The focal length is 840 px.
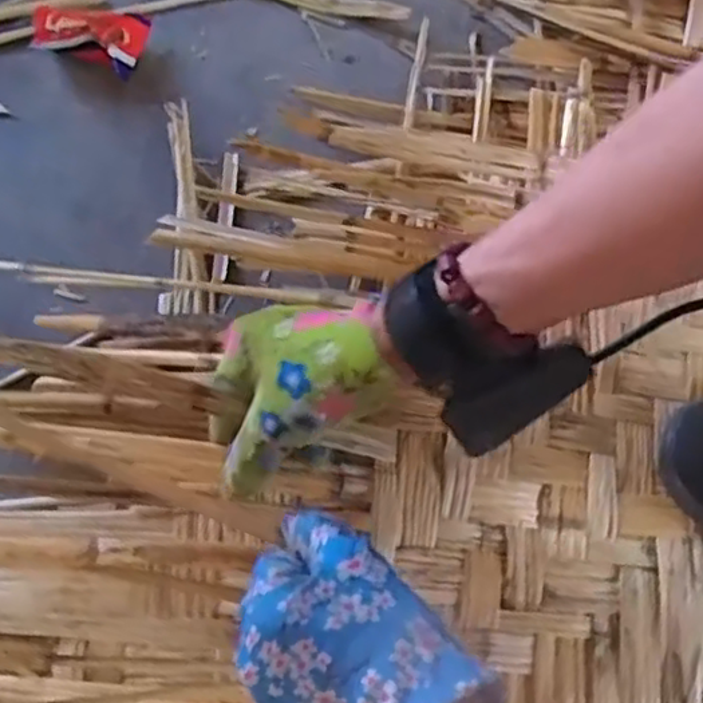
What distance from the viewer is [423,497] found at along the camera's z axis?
1.464 feet

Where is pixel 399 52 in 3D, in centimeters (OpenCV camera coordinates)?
(3.3, -20.4, 58.2)

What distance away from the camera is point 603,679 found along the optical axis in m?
0.436

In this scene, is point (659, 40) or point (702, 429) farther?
point (659, 40)

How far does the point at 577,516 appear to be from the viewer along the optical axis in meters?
0.461

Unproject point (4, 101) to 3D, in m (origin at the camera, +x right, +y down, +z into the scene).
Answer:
(-0.229, -0.165, 0.557)

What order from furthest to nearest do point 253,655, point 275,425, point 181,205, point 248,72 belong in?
point 248,72 → point 181,205 → point 275,425 → point 253,655

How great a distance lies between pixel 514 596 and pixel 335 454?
12.1cm

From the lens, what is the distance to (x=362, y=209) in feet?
1.616

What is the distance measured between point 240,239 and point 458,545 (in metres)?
0.212

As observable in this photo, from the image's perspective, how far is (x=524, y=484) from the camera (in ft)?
1.518

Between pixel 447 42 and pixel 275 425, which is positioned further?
pixel 447 42

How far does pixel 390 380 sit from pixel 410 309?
0.038 meters

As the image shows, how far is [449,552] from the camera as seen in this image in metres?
0.442

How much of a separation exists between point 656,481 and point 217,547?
246 millimetres

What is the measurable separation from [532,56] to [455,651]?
392mm

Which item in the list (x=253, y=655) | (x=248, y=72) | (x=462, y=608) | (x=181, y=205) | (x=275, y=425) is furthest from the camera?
(x=248, y=72)

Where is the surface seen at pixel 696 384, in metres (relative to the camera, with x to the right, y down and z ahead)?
(0.202, 0.020, 0.496)

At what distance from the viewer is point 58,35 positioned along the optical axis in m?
0.542

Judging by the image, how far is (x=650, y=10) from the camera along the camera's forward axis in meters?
0.569

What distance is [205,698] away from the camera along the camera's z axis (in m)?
0.422

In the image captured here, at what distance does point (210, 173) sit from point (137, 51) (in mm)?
97

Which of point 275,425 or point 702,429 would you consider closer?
point 275,425
